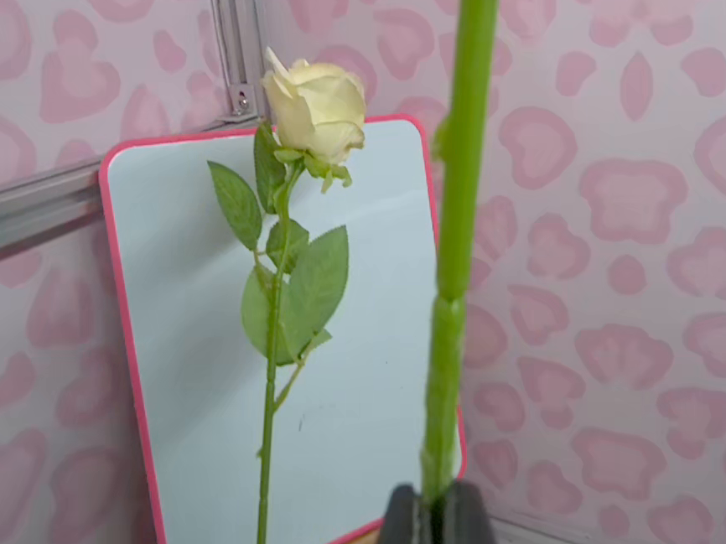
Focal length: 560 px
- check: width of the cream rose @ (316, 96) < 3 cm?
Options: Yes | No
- No
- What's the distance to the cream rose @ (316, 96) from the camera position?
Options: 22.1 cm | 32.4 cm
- 32.4 cm
